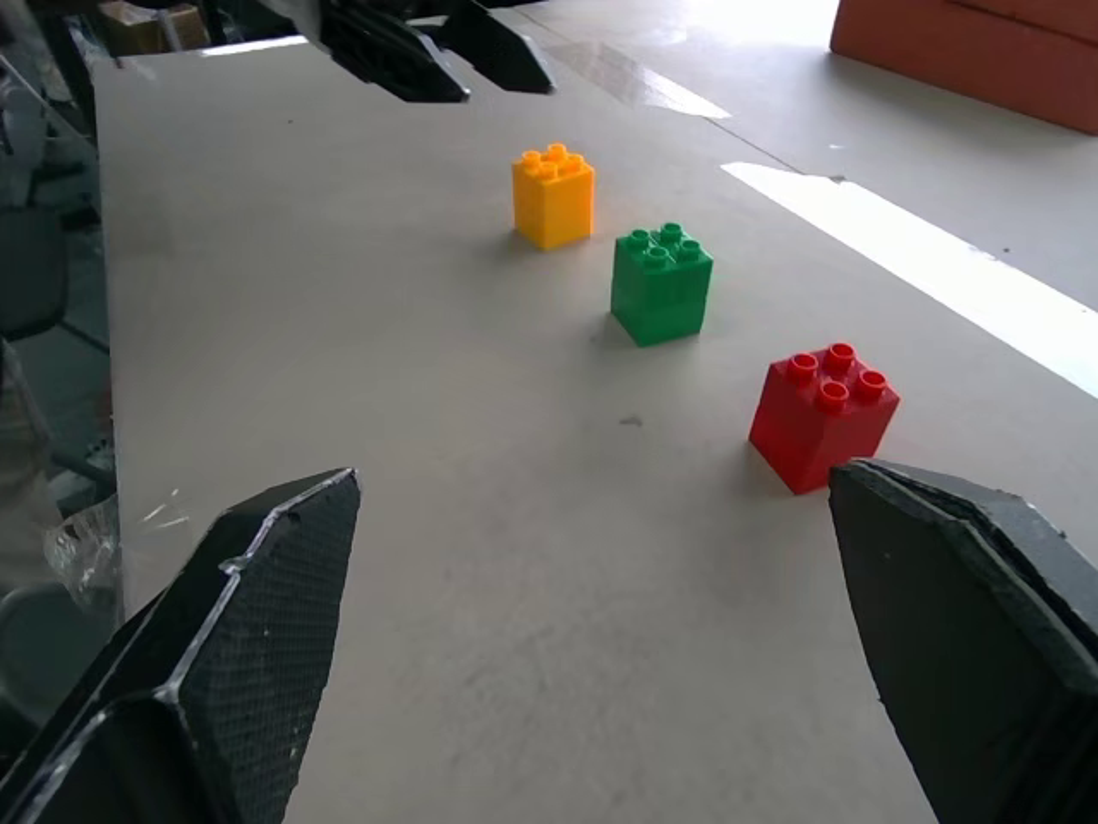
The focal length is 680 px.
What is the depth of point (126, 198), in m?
0.39
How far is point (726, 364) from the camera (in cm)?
27.9
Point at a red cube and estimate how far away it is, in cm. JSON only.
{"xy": [826, 407], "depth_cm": 20.8}
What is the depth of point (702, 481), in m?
0.23
